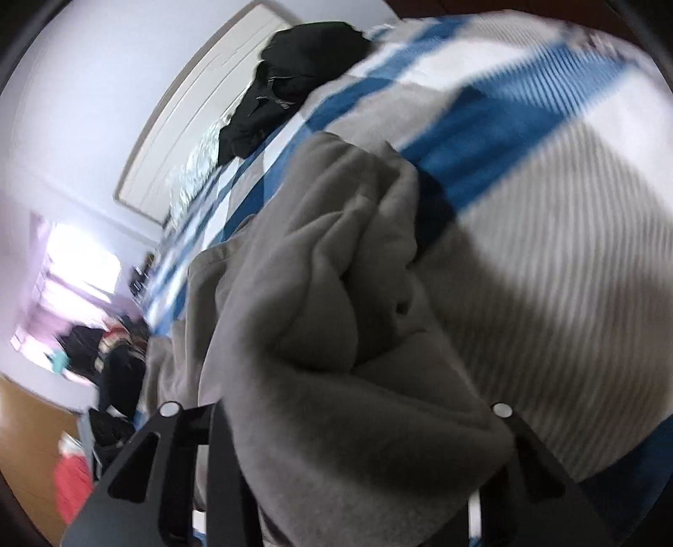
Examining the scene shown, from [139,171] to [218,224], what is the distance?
1531mm

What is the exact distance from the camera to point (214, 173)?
42.37 inches

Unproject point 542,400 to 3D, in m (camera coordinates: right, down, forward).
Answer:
(0.080, 0.048, 0.068)

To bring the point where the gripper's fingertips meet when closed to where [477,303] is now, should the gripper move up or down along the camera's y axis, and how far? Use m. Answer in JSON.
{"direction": "up", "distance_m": 0.025}

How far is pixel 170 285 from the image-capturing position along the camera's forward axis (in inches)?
30.50

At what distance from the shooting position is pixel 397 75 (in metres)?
0.277

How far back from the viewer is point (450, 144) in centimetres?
15.1

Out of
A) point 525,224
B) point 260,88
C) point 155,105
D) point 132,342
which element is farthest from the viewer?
point 155,105

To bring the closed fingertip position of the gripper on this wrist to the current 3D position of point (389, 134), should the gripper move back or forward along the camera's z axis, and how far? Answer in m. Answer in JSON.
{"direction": "forward", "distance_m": 0.078}

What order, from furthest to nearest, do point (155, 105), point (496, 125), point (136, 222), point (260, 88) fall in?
point (136, 222) → point (155, 105) → point (260, 88) → point (496, 125)

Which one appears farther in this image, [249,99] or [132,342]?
[132,342]

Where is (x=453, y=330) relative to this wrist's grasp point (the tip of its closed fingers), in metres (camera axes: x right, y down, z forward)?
(0.051, -0.013, -0.022)

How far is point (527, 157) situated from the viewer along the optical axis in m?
0.104

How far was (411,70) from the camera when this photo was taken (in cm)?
25.8

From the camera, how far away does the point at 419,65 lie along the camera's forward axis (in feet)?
0.822

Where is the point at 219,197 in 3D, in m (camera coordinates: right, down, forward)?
(-0.366, -0.249, 0.701)

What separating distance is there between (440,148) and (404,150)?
0.035 m

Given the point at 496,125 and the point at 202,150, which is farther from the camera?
the point at 202,150

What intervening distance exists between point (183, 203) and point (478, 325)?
1643 millimetres

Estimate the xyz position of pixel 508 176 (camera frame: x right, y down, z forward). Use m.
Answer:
(0.094, -0.056, 0.110)

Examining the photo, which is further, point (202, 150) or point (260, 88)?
point (202, 150)

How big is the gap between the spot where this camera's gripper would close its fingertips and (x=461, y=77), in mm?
271

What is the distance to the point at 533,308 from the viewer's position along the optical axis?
0.274 feet

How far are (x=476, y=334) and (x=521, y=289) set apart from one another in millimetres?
28

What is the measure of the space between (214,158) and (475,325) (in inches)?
58.53

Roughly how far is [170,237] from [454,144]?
1556 mm

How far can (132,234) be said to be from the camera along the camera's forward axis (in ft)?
5.591
